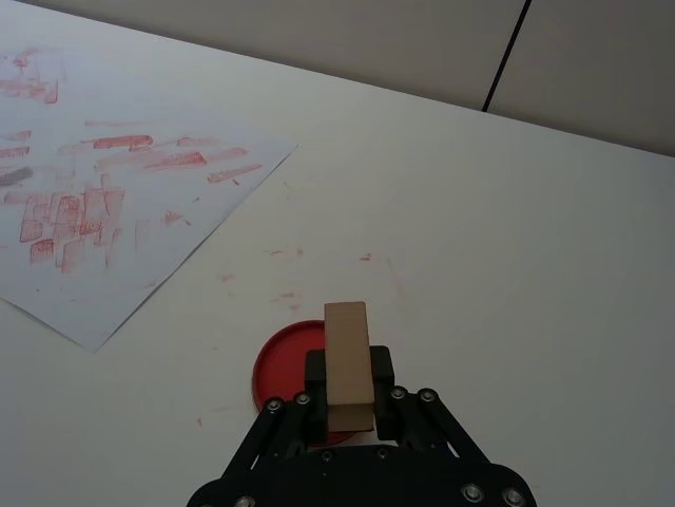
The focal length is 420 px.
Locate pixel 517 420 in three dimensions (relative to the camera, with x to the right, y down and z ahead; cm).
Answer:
(9.3, 8.7, 21.5)

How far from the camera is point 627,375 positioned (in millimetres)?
240

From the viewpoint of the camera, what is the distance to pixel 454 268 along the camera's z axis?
0.903 feet

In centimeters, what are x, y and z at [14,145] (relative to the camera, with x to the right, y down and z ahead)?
(-23.7, -7.9, 29.9)

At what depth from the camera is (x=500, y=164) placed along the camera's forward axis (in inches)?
13.83

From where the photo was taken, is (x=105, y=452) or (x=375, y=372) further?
(x=105, y=452)

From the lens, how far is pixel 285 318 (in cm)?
23.8

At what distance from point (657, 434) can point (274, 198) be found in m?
0.268

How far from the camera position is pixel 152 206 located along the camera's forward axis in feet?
0.915

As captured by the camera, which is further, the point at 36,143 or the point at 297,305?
the point at 36,143

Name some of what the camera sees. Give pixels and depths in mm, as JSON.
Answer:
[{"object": "small light-brown wooden stamp", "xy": [347, 364], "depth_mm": 158}]

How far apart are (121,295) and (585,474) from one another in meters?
0.262

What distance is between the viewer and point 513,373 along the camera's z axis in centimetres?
23.2

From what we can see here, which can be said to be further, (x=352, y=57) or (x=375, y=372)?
(x=352, y=57)

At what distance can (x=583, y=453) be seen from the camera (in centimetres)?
20.8

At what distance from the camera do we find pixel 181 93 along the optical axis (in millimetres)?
363

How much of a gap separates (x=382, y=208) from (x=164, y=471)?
0.684 feet

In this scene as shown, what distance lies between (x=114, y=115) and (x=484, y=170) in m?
0.306
